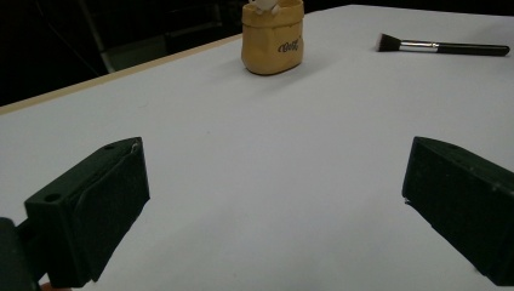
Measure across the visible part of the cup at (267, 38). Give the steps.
Real span ≈ 7.6 cm
Edge pixels: (243, 38), (302, 38)
Span in the image = 302 − 243 = 59 px
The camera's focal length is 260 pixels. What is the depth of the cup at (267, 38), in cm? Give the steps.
Distance = focal length × real span / span in the image = 260 × 7.6 / 59 = 33.5 cm
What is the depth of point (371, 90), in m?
0.29
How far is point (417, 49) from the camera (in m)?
0.36
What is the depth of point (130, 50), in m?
1.53
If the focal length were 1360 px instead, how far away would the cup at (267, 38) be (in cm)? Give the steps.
Distance = focal length × real span / span in the image = 1360 × 7.6 / 59 = 175.2 cm
